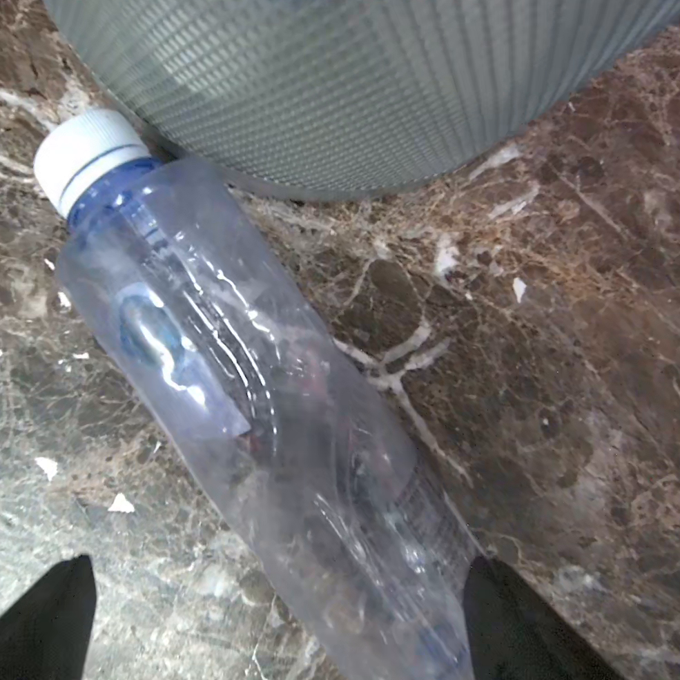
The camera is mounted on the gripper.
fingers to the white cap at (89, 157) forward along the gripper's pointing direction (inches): 3
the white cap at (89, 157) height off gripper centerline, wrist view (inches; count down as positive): -3
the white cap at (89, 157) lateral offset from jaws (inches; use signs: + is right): -2
